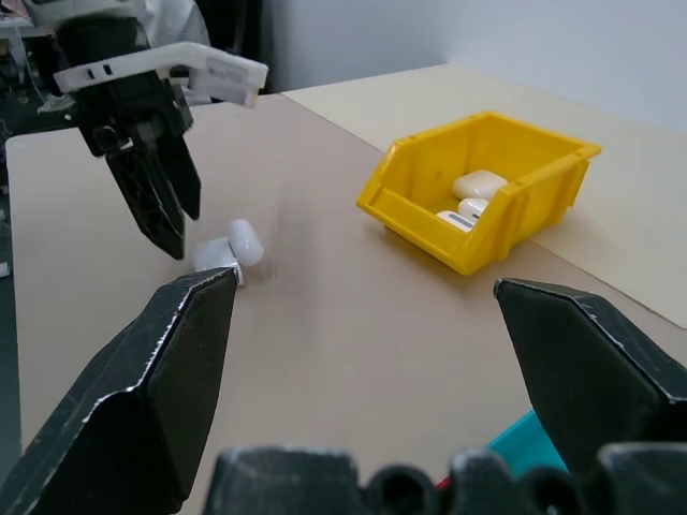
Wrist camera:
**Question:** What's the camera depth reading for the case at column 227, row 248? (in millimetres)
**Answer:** 313 mm

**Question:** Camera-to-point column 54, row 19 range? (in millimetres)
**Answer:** 216 mm

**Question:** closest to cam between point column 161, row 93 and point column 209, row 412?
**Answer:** point column 209, row 412

